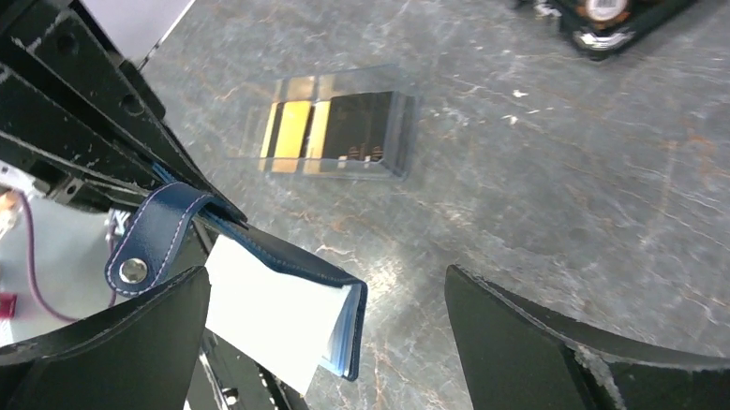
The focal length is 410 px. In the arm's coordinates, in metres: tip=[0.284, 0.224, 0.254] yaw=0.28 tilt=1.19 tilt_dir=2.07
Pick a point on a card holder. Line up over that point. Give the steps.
Card holder: at (141, 261)
Where the gripper would land: (462, 303)
Error right in the picture ≈ -0.066 m
Error up in the picture ≈ 0.005 m
Picture right, in the arm's axes = (cos(yaw), sin(yaw)) = (cos(0.28), sin(0.28)) = (0.961, 0.276)
Picture up, in the arm's axes = (-sin(yaw), cos(yaw)) = (-0.276, 0.961)
Move = error right × picture right + error up × picture up = -0.066 × (0.961, 0.276) + 0.005 × (-0.276, 0.961) = (-0.065, -0.013) m
New position = tip + move = (0.284, 0.224) + (-0.065, -0.013) = (0.219, 0.211) m
Distance to move = √((-0.065)² + (-0.013)²) = 0.066 m
Already lined up (within 0.02 m)? 0.066 ≥ 0.02, so no
